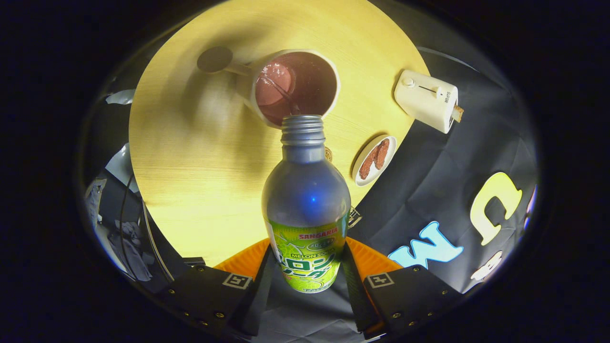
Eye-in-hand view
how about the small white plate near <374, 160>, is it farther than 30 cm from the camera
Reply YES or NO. YES.
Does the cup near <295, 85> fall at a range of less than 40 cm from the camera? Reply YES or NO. YES.
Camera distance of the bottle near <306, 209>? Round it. 8 cm.
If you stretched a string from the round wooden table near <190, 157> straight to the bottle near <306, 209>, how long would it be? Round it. 21 cm.
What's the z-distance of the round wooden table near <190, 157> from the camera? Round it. 19 cm.
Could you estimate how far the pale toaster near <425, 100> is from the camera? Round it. 26 cm.
